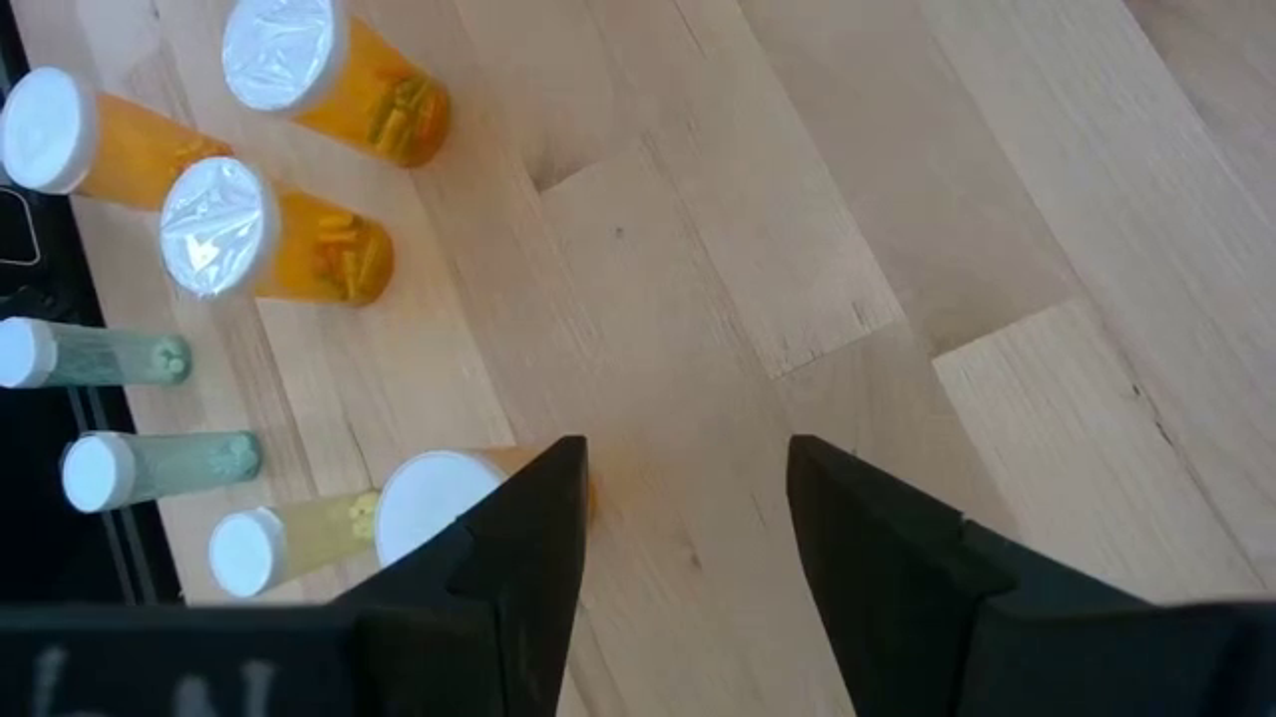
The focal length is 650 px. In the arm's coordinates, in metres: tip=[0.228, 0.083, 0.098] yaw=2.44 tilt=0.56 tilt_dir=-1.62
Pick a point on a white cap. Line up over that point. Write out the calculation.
White cap: at (50, 106)
Going straight down, the gripper lands at: (787, 441)
Error right in the picture ≈ -0.247 m
Error up in the picture ≈ 0.117 m
Picture right, in the arm's axes = (cos(yaw), sin(yaw)) = (cos(2.44), sin(2.44)) = (-0.764, 0.645)
Picture up, in the arm's axes = (-sin(yaw), cos(yaw)) = (-0.645, -0.764)
Move = error right * picture right + error up * picture up = -0.247 * (-0.764, 0.645) + 0.117 * (-0.645, -0.764) = (0.113, -0.249) m
New position = tip + move = (0.228, 0.083) + (0.113, -0.249) = (0.341, -0.166) m
Length of the move = sqrt(0.113^2 + (-0.249)^2) = 0.273 m
Lined up to begin with (within 0.02 m)? 0.273 >= 0.02, so no
